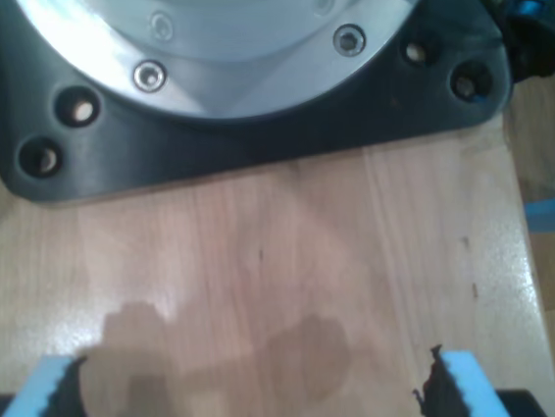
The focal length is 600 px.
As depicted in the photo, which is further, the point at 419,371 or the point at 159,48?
the point at 419,371

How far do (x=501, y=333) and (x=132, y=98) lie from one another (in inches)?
4.82

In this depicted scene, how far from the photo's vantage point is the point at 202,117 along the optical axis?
153 millimetres

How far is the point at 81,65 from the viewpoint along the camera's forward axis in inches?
6.01

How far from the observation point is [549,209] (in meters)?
0.919

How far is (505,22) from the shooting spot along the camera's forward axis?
0.165m

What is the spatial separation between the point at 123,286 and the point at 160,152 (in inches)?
1.56

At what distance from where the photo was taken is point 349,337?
0.173 m

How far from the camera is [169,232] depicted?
17.2 centimetres

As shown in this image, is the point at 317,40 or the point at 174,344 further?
the point at 174,344

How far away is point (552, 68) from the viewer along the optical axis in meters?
0.179

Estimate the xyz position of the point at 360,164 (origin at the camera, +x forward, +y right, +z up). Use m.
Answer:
(0.176, 0.024, 0.013)

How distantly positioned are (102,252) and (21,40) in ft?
0.208

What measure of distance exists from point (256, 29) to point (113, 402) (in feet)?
0.372

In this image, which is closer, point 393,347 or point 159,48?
point 159,48

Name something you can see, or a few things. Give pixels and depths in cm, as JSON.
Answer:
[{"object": "black base plate", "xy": [248, 155], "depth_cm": 17.0}]

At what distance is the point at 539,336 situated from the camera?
0.579 feet

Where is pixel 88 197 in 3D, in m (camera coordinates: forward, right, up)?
(0.170, -0.054, 0.003)
